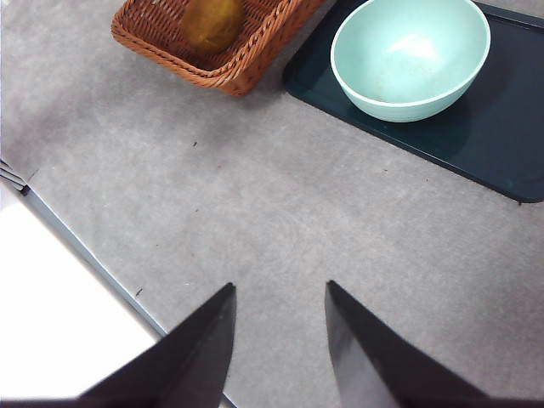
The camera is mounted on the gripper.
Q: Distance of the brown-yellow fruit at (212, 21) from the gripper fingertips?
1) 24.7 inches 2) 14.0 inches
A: 2)
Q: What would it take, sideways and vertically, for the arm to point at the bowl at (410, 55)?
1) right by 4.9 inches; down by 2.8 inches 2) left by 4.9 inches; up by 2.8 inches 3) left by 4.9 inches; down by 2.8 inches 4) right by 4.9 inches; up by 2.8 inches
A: 4)
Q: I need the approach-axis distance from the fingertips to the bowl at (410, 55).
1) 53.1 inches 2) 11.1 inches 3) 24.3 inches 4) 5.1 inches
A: 2)
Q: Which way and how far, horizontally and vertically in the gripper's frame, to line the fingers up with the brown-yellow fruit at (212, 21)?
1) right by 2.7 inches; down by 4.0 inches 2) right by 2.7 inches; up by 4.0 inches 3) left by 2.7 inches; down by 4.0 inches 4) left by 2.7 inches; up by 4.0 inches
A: 4)
